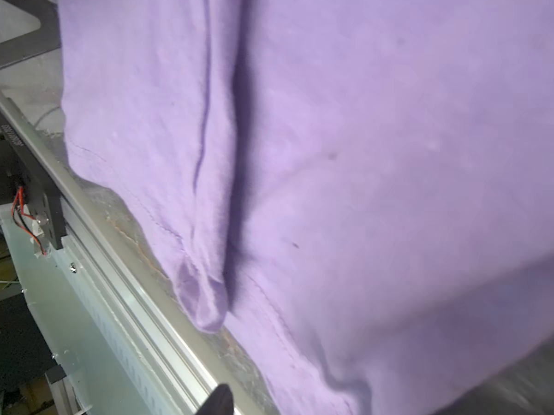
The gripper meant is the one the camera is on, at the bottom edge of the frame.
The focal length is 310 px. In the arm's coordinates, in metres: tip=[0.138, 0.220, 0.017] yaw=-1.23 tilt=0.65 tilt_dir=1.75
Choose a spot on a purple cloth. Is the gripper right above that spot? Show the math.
Purple cloth: pixel (403, 155)
Spot straight below the gripper: (341, 375)
Gap right in the picture ≈ 0.019 m
Gap up in the picture ≈ 0.072 m
Picture right, in the arm's axes = (cos(yaw), sin(yaw)) = (cos(-1.23), sin(-1.23)) = (0.334, -0.942)
Picture up, in the arm's axes = (-sin(yaw), cos(yaw)) = (0.942, 0.334)
Move = gap right · picture right + gap up · picture up = 0.019 · (0.334, -0.942) + 0.072 · (0.942, 0.334) = (0.074, 0.006) m
Target = tip + move = (0.138, 0.220) + (0.074, 0.006) = (0.212, 0.226) m
Length of the move = √(0.074² + 0.006²) = 0.074 m
Lined up (within 0.02 m)? 0.074 ≥ 0.02, so no
